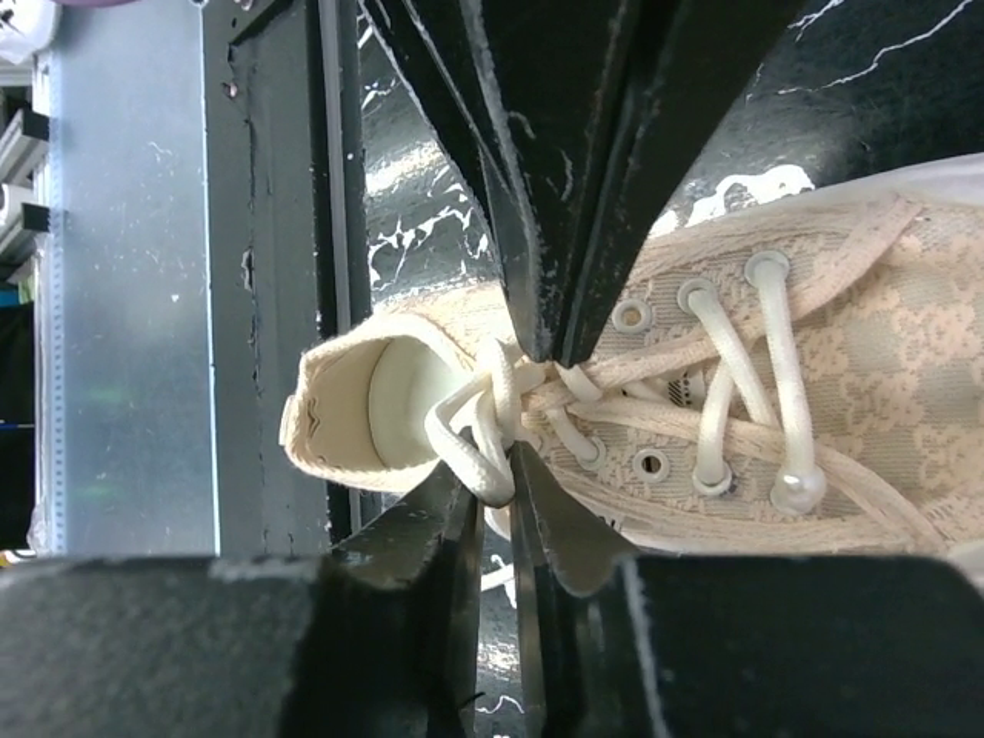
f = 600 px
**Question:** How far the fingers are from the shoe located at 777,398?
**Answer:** ~6.6 centimeters

